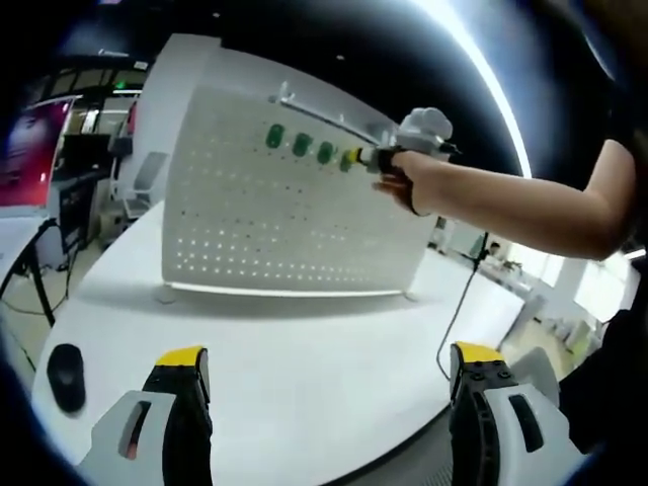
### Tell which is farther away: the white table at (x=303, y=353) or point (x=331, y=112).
point (x=331, y=112)

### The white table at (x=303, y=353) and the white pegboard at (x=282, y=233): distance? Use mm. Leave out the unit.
227

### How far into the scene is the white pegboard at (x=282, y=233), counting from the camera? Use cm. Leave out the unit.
41.4

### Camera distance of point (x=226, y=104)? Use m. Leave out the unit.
0.269

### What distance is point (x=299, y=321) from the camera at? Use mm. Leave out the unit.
400

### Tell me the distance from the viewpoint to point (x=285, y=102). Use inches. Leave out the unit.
73.2

